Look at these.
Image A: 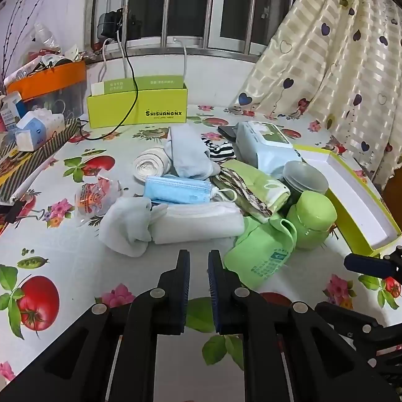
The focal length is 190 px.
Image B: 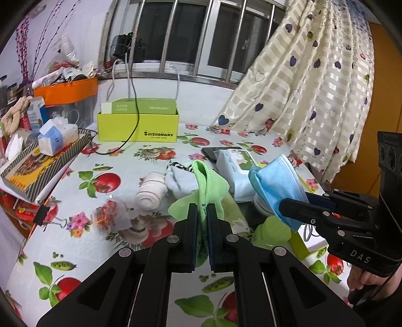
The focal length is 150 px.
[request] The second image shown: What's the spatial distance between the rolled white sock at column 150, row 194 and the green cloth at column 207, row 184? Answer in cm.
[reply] Approximately 15.4 cm.
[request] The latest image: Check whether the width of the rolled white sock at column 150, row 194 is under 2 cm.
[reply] No.
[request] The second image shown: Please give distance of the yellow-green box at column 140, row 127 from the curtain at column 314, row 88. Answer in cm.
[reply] Approximately 77.2 cm.
